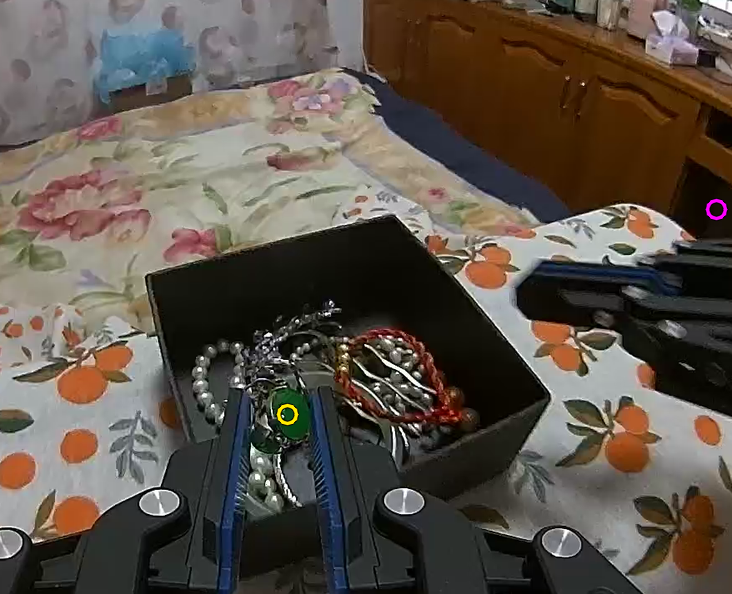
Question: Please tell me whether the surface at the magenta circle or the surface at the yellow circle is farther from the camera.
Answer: the surface at the magenta circle

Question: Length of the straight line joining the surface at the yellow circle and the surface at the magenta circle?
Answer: 155.2 cm

